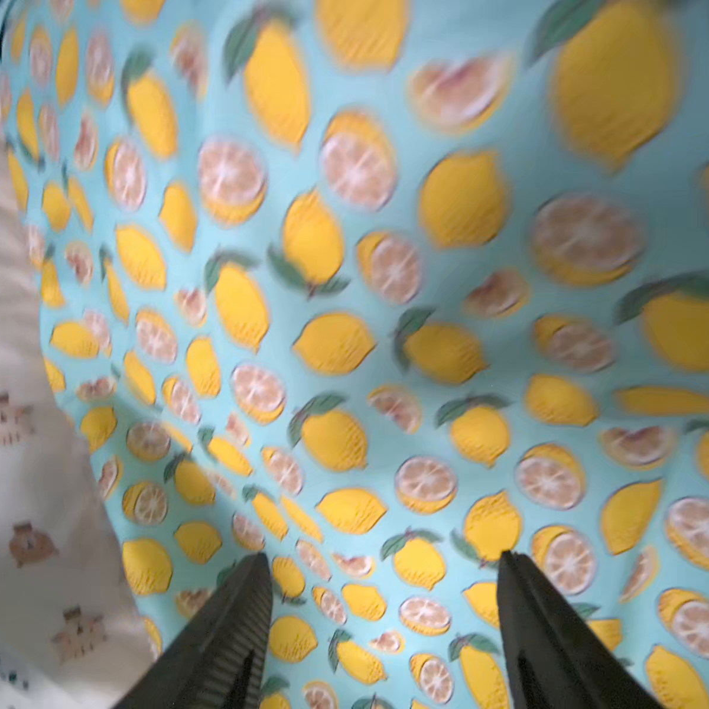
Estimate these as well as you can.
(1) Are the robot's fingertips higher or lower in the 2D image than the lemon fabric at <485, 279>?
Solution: Lower
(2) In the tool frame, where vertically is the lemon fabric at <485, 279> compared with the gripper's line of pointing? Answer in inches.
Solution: Up: 2.2 in
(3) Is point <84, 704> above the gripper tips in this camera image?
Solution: No
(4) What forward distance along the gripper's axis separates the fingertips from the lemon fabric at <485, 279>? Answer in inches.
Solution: Approx. 1.8 in
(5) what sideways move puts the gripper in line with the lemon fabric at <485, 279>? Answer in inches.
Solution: Right: 1.3 in
